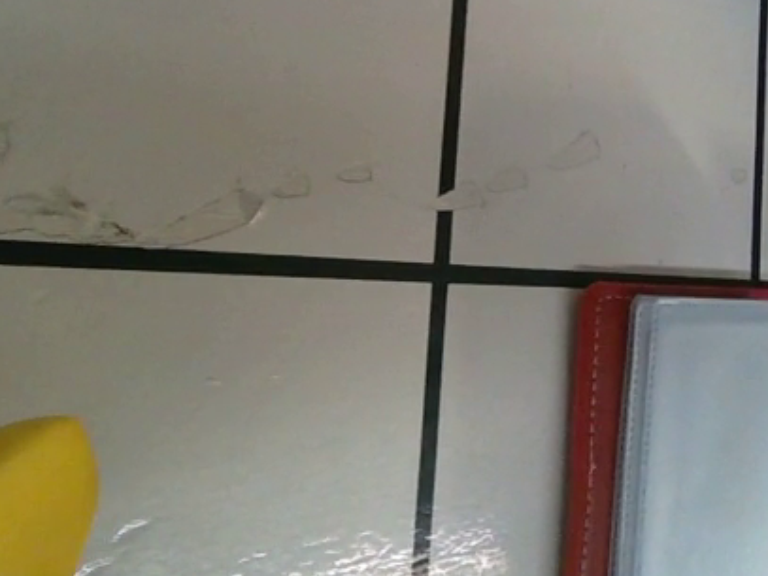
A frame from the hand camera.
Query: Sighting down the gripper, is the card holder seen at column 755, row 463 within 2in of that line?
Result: no
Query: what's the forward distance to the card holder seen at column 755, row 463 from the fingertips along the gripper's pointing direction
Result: 6.5cm in the pointing direction.
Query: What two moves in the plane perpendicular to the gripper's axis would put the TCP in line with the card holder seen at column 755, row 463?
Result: Shift 7.4cm to the right and 7.1cm down.
